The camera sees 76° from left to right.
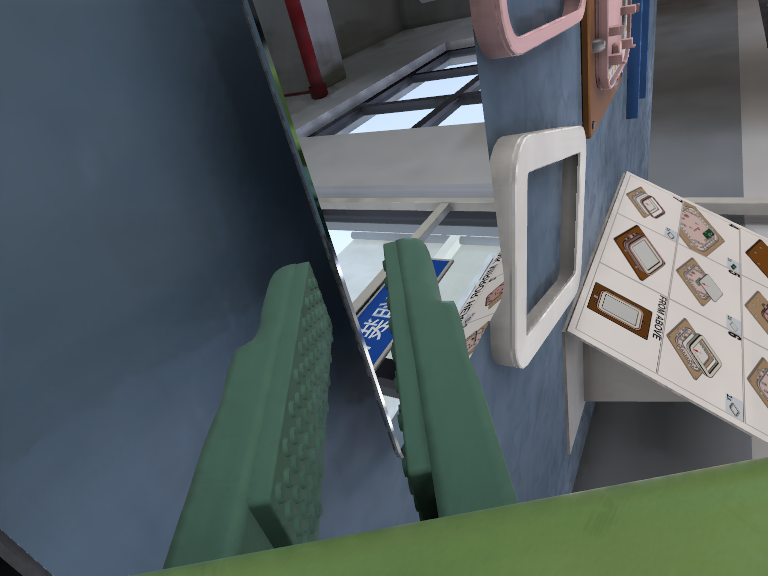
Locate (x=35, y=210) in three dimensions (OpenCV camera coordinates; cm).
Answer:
(-6.5, -1.4, 9.3)

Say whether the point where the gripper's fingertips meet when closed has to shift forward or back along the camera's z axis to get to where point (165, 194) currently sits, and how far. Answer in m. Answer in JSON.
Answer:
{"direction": "back", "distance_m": 0.031}

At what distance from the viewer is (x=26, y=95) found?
0.294 ft

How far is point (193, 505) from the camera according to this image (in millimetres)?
70

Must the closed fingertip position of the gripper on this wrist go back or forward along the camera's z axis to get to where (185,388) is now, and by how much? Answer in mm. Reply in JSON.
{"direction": "back", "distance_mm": 21}

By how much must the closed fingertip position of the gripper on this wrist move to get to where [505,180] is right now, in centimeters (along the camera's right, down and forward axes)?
(7.8, -5.3, 13.8)

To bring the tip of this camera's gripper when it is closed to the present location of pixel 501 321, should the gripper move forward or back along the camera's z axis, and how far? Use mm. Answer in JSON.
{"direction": "forward", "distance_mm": 166}

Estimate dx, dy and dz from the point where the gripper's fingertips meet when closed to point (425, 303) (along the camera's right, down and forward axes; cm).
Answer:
(1.6, 1.1, -4.8)

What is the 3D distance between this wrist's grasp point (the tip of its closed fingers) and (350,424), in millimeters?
75

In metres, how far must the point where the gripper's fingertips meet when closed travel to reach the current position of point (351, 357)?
0.053

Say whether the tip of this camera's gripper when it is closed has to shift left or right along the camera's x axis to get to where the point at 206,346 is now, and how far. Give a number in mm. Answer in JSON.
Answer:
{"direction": "left", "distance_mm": 38}

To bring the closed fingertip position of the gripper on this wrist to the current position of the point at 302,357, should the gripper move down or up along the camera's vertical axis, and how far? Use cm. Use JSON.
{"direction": "down", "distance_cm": 2.3}

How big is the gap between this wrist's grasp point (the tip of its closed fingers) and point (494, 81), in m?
0.190

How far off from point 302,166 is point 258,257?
0.115 feet

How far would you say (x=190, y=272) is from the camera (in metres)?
0.123

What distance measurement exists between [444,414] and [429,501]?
12mm

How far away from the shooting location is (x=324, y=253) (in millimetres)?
167

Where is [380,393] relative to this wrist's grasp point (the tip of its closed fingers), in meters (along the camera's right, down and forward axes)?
(0.007, 0.042, 0.013)

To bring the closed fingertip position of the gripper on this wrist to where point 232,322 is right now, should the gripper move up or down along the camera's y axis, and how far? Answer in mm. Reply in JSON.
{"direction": "down", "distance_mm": 18}
